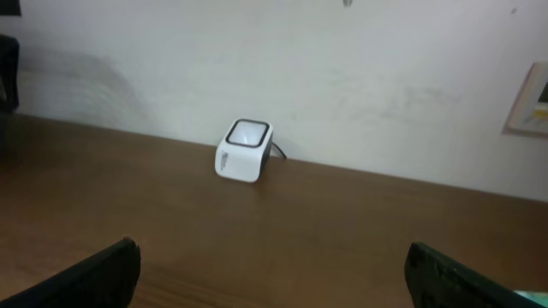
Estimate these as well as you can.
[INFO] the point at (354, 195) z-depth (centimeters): 52.5
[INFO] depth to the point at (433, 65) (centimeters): 53.1
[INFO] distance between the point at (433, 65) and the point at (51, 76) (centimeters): 91.3
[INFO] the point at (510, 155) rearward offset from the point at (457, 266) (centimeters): 48.8
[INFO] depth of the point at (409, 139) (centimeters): 59.1
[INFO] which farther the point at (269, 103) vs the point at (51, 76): point at (51, 76)
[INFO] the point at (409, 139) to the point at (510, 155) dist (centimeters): 19.8
